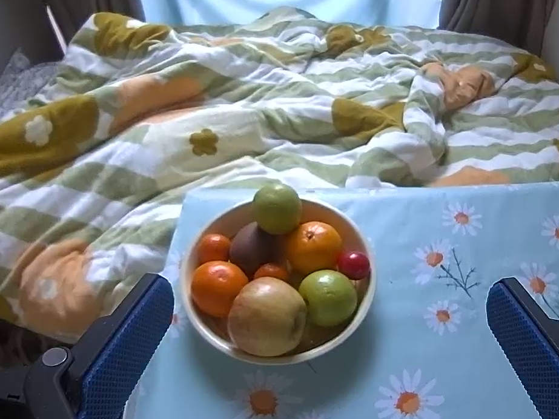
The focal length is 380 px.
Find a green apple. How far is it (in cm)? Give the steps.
Pixel: (329, 293)
Endpoints: (307, 305), (355, 288)
Size in the image = √((355 - 307)² + (305 - 288)²) = 51 px
Real size ≈ 4.6 cm
Distance from the camera = focal length × real size / size in the image = 380 × 4.6 / 51 = 34.3 cm
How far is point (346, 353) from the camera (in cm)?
33.2
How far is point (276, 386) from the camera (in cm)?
30.4
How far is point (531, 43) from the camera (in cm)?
136.3
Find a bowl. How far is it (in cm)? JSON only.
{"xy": [319, 340], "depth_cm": 32.9}
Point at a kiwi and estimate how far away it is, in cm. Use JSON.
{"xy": [255, 247], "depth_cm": 37.2}
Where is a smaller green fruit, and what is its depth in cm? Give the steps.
Pixel: (275, 201)
Endpoints: (277, 183), (277, 234)
Size in the image = 234 - 183 = 51 px
Real size ≈ 5.2 cm
Distance from the camera = focal length × real size / size in the image = 380 × 5.2 / 51 = 38.7 cm
